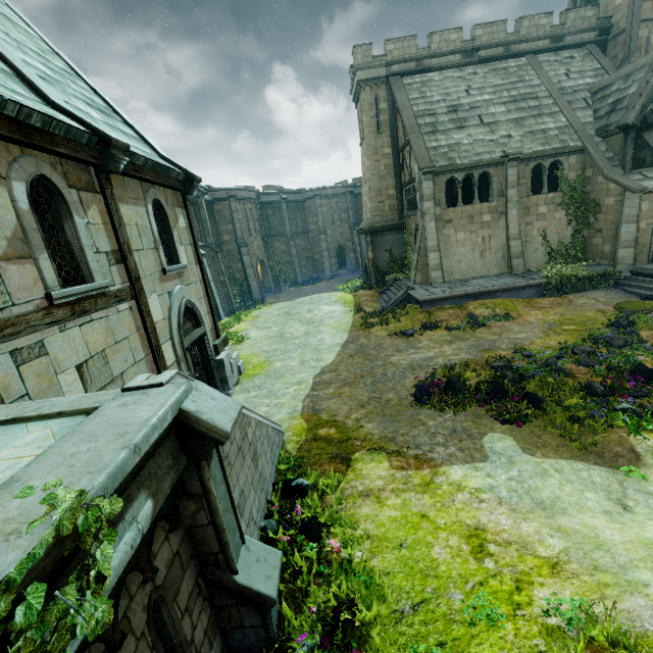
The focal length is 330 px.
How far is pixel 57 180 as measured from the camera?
5.79 m

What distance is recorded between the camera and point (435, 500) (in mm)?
6250

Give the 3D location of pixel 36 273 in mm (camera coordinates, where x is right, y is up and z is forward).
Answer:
(-4567, 827, 5137)

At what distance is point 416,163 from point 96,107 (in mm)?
15998

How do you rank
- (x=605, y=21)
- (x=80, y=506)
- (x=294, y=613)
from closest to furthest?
(x=80, y=506) < (x=294, y=613) < (x=605, y=21)

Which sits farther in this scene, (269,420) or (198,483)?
(269,420)

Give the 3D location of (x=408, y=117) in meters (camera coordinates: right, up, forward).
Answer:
(5.23, 13.29, 20.80)

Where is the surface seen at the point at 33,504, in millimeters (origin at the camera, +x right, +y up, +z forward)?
(-1858, -1128, 2068)

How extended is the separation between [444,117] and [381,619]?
24.6 meters

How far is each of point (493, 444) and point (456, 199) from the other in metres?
25.7

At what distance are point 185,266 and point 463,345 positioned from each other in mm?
10828

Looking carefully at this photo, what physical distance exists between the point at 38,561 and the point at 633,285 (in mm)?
22395

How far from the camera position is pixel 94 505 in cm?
206

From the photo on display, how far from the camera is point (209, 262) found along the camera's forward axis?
83.7 feet

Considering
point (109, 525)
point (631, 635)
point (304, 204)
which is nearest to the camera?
point (109, 525)

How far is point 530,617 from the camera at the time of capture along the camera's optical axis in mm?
3898

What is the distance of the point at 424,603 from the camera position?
445 centimetres

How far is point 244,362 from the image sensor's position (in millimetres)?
14797

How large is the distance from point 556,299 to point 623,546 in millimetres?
14767

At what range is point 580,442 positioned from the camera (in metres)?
7.32

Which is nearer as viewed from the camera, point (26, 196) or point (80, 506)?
point (80, 506)

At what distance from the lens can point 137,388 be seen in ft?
11.9

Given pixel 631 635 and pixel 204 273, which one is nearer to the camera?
pixel 631 635
